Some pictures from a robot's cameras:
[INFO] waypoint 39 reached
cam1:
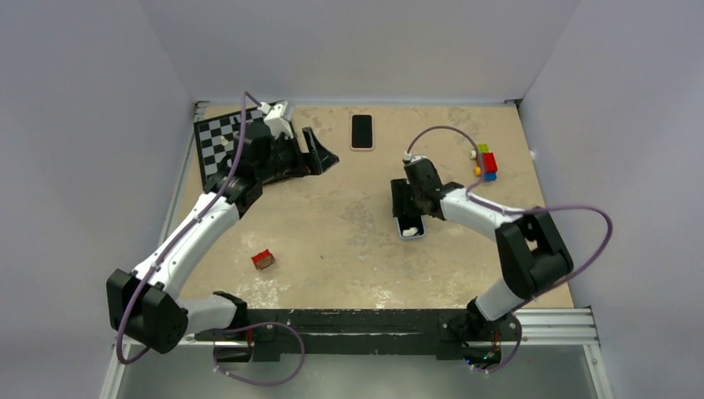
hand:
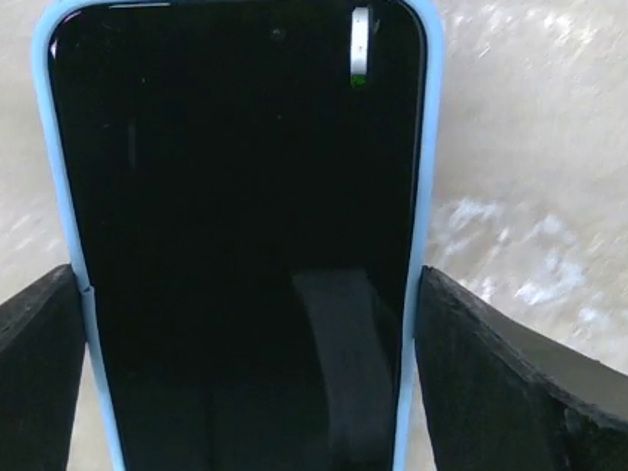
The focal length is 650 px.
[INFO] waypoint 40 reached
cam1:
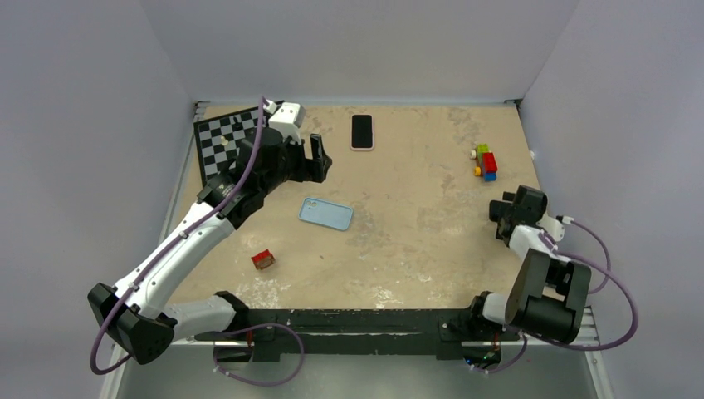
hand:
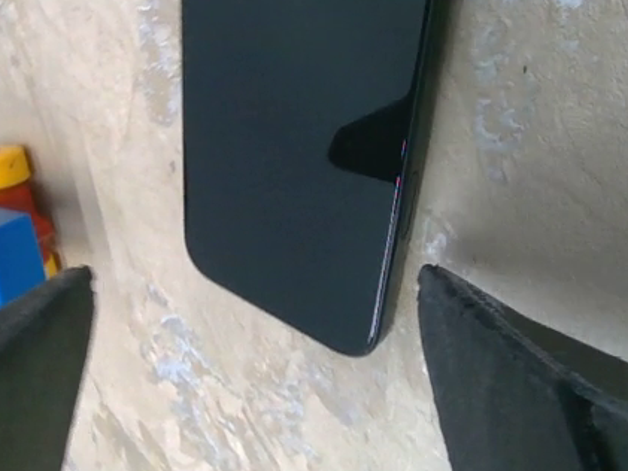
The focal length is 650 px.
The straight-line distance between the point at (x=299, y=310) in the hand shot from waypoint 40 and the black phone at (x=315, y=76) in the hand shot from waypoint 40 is 6.8 centimeters.
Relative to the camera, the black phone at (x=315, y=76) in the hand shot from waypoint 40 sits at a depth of 15.2 centimeters.
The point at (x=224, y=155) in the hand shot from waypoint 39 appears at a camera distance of 12.4 centimeters.
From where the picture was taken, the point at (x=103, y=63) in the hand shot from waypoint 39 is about 11.3 centimeters away.
